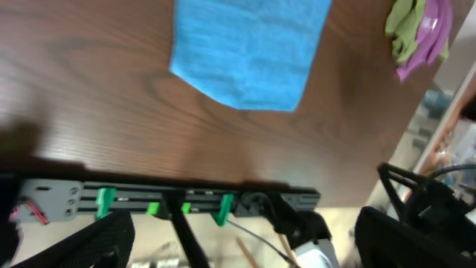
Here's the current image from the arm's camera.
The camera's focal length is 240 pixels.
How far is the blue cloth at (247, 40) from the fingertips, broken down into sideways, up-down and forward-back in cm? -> right 1.2 / up 3.4 / forward 37.9
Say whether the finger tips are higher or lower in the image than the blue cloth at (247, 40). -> lower
